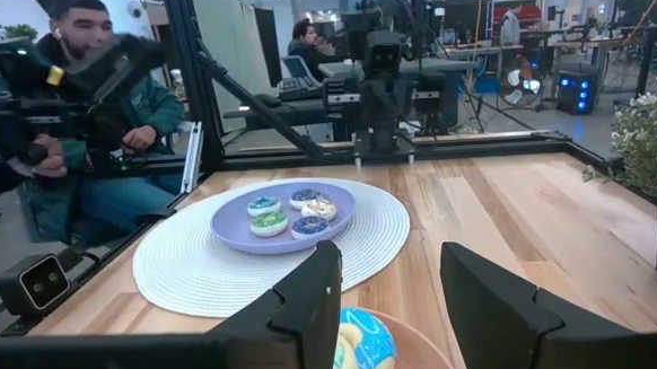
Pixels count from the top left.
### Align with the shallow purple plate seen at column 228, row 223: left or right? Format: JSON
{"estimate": "left"}

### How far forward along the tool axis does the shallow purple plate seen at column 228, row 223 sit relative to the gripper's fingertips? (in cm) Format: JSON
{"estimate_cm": 35.4}

